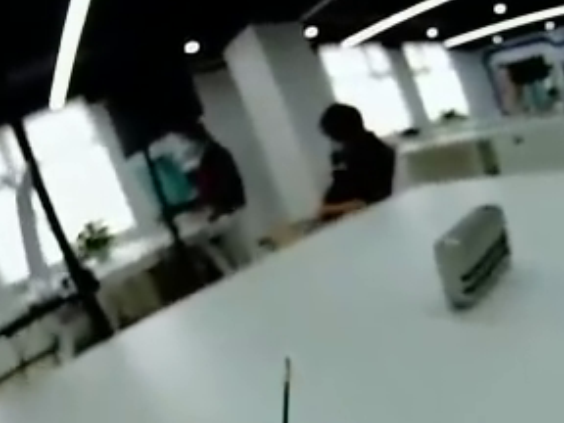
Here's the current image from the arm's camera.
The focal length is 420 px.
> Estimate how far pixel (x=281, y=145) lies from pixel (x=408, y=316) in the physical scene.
3.59 m
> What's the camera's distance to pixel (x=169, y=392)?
0.38 m
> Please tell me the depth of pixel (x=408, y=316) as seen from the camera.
0.38 m
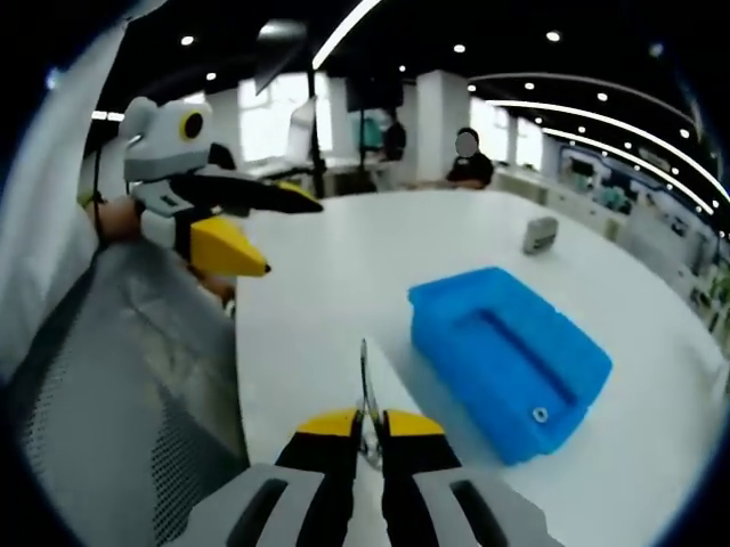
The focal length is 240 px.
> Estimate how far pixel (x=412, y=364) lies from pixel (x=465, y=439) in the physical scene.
0.08 m
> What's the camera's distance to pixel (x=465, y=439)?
0.14 m
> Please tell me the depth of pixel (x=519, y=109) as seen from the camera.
3.46 m
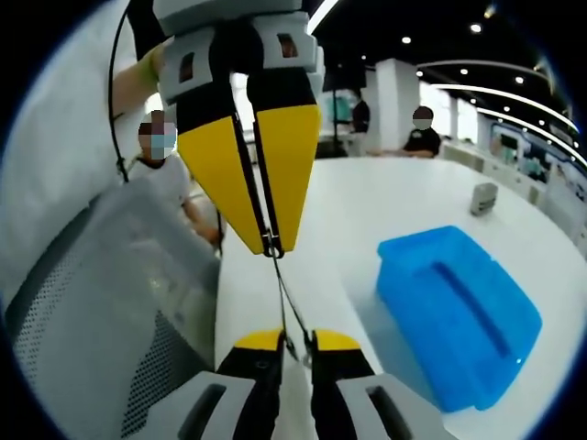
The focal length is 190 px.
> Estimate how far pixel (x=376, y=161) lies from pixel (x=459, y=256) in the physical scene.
0.59 m
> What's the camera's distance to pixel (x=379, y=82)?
2.69 m
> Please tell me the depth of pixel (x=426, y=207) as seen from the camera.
0.33 m
